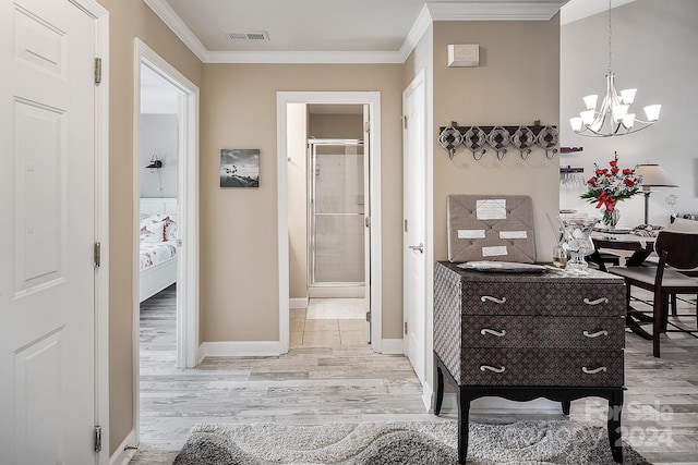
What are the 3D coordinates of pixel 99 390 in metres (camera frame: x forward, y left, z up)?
(1.88, 1.09, -0.69)

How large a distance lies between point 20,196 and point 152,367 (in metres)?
2.28

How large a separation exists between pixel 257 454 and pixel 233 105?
255cm

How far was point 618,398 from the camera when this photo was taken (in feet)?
6.80

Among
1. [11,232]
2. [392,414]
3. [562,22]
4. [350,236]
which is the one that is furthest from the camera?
[562,22]

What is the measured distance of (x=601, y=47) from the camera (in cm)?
645

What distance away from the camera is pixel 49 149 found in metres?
1.53

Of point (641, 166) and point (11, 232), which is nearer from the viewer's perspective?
point (11, 232)

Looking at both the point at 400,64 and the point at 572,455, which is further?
the point at 400,64

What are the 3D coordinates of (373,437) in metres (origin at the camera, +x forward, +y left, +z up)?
(2.29, -0.13, -1.09)

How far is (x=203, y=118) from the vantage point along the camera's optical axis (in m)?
3.43

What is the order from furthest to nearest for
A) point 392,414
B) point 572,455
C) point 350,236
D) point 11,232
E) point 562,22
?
point 562,22
point 350,236
point 392,414
point 572,455
point 11,232

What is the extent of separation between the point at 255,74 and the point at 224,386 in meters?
2.39

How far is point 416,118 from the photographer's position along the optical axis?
120 inches

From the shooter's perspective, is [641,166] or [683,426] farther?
[641,166]

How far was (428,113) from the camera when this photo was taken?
106 inches

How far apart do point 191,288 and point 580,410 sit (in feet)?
9.08

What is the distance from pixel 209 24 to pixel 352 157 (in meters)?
2.83

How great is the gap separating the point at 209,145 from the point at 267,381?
1884mm

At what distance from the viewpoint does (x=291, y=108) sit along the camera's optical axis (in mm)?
5125

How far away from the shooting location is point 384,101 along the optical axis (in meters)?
3.50

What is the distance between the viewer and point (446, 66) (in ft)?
8.58

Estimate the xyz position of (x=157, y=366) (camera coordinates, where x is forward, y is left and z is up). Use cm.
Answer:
(332, 148, -104)
